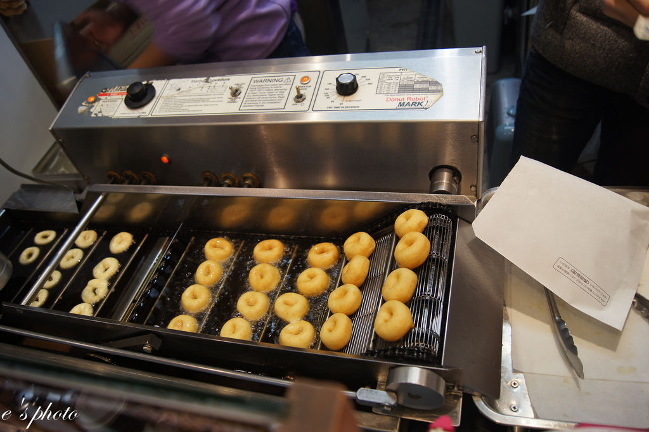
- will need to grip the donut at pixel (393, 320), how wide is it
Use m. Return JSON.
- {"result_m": 0.055}
